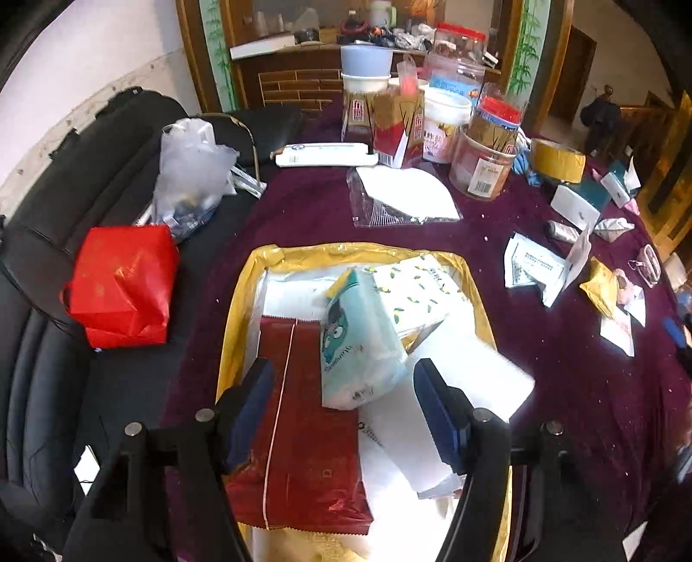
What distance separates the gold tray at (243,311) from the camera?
18.2cm

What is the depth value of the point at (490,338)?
17.9cm

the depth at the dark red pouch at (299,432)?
13.1cm

